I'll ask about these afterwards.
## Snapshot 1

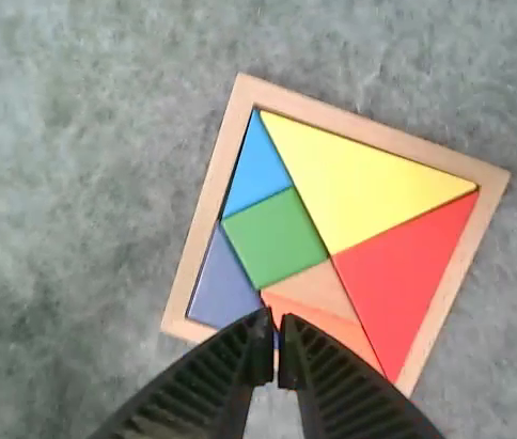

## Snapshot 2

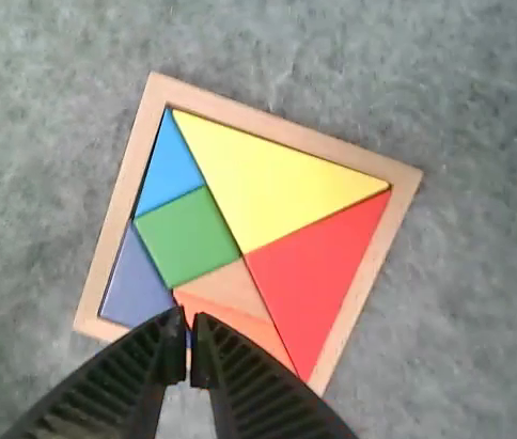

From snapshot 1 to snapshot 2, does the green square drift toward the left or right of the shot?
left

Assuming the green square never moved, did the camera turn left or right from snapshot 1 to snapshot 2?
right

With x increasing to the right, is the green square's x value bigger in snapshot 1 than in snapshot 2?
yes

